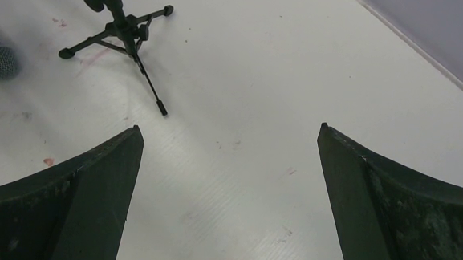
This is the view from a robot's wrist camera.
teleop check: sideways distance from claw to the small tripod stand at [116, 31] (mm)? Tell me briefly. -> My estimate is 151 mm to the left.
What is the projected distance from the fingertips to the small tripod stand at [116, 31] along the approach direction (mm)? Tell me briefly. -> That'd be 234 mm.
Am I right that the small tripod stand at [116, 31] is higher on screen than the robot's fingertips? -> Yes.
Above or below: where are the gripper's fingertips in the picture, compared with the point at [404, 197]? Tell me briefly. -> The gripper's fingertips appear above the point at [404, 197] in the picture.
